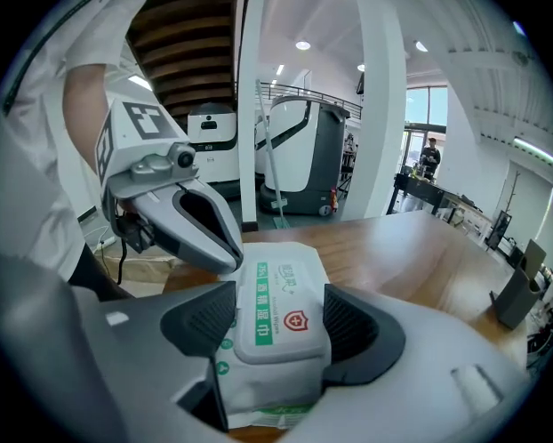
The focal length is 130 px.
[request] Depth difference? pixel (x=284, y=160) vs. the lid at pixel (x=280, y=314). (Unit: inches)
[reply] 37.3 inches
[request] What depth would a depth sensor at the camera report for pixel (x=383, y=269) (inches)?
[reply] 7.6 inches
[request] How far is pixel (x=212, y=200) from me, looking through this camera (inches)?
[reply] 5.5 inches
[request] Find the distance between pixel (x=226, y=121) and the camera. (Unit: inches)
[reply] 43.3 inches
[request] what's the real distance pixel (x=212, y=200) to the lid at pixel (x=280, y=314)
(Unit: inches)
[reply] 5.1 inches
